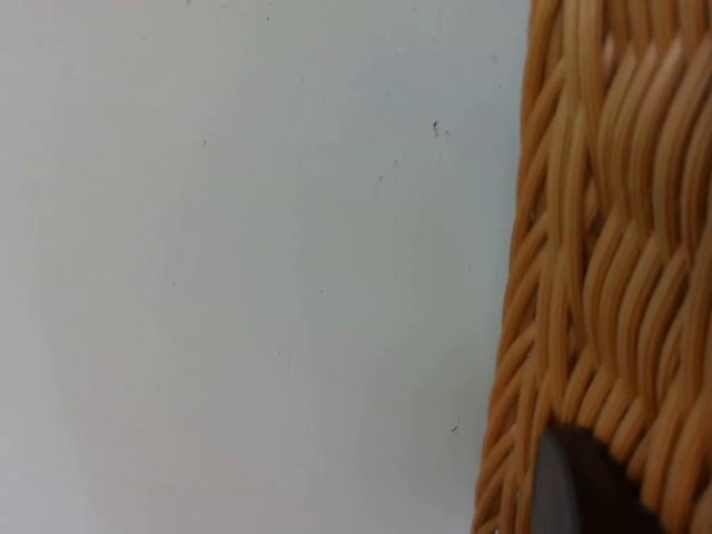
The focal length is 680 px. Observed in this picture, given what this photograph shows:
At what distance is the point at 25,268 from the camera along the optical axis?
193mm

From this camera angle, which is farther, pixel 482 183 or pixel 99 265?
pixel 482 183

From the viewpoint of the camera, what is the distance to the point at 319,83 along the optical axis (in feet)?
0.732

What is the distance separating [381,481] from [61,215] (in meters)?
0.151

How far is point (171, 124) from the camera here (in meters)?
0.204

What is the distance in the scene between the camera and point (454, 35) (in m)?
0.235

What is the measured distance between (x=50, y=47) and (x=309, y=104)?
3.03 inches

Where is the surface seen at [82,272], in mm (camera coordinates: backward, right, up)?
(-200, -81, 2)

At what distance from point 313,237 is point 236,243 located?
2.7cm

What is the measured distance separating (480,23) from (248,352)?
139 mm

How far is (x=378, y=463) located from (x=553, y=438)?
0.161 metres

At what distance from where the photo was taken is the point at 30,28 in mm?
183

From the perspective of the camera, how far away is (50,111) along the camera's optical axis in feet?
0.620

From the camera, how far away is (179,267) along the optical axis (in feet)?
0.700

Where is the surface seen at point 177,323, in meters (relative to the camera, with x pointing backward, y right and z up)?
(-0.216, -0.058, -0.014)

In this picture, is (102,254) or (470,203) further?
(470,203)

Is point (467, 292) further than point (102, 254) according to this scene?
Yes

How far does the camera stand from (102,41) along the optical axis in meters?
0.192

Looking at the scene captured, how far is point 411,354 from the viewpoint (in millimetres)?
260

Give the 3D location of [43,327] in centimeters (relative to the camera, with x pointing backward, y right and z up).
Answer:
(-19.8, -9.1, -1.4)

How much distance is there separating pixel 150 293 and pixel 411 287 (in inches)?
3.72
